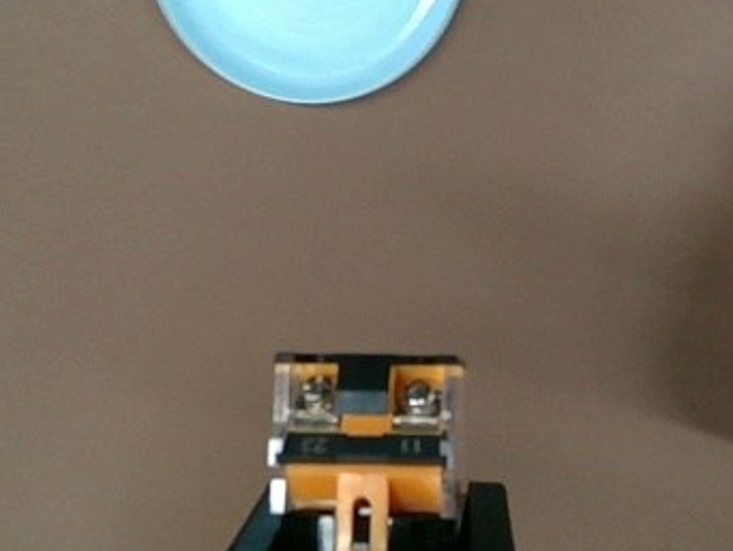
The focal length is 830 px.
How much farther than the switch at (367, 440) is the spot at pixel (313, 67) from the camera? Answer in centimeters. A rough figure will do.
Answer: 38 centimetres
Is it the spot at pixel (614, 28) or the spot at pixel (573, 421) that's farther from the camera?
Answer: the spot at pixel (573, 421)
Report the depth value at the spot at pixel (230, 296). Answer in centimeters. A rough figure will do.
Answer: 56 centimetres
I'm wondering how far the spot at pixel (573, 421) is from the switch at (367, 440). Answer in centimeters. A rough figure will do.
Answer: 49 centimetres
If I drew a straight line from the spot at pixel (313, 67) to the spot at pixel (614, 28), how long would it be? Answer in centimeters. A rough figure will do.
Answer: 19 centimetres
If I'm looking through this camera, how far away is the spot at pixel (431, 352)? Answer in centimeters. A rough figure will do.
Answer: 57 centimetres
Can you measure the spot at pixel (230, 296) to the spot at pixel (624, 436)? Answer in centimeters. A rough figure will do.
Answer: 30 centimetres
